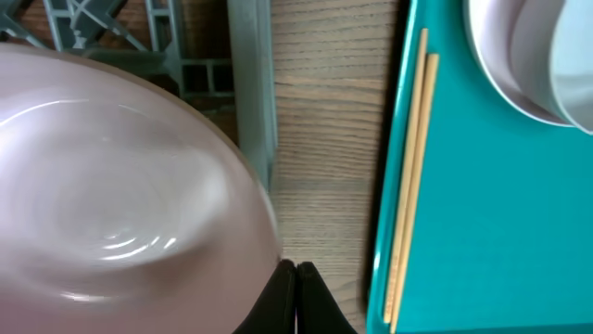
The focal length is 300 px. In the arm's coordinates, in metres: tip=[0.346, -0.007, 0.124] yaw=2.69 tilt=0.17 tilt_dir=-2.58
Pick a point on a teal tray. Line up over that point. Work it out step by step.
Teal tray: pixel (498, 278)
Going straight down, the gripper lands at: (280, 160)
Offset right in the picture: about 0.198 m
Offset up in the picture: about -0.115 m
Picture right, in the arm's axes = (cos(yaw), sin(yaw)) = (cos(2.69), sin(2.69)) = (-0.900, 0.436)
Picture up, in the arm's axes = (-sin(yaw), cos(yaw)) = (-0.436, -0.900)
Move = offset right * picture right + offset up * picture up = 0.198 * (-0.900, 0.436) + (-0.115) * (-0.436, -0.900) = (-0.128, 0.190) m
Goal = tip + move = (0.346, -0.007) + (-0.128, 0.190) = (0.218, 0.183) m
Distance to move = sqrt((-0.128)^2 + 0.190^2) = 0.229 m
Lined up already (within 0.02 m)? 0.229 >= 0.02, so no
